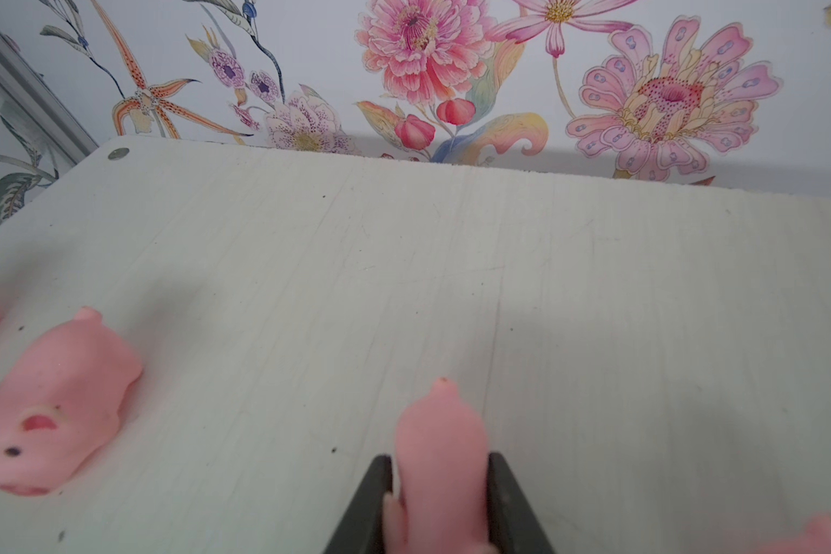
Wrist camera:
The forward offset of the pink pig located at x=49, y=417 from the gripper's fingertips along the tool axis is 9mm.
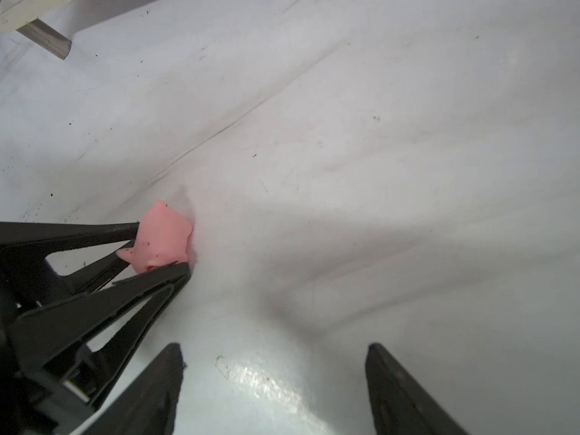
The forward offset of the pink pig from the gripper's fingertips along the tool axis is 59mm.
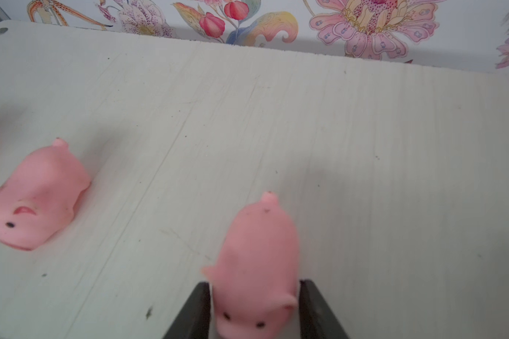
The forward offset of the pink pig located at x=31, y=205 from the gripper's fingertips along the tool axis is 22mm.
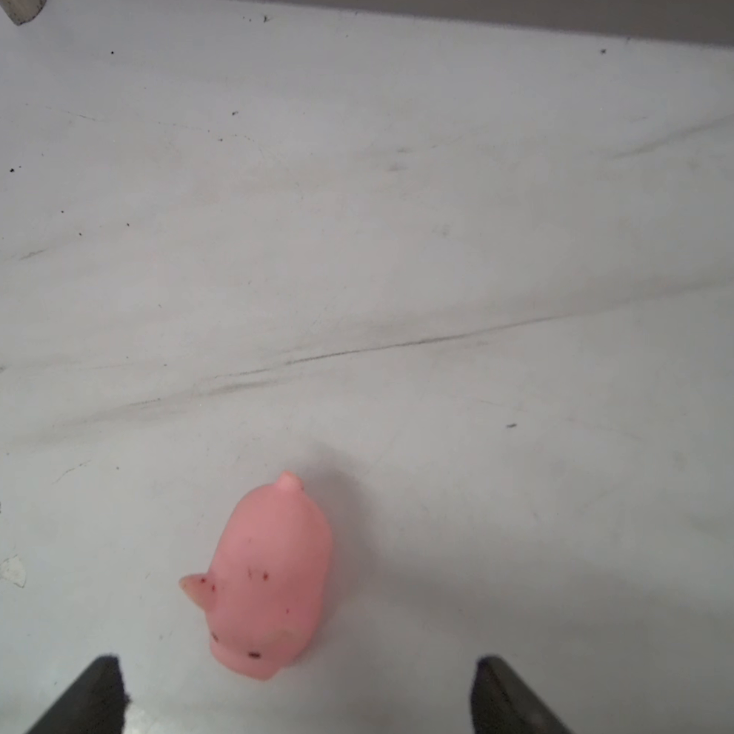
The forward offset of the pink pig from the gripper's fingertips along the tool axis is 27mm.
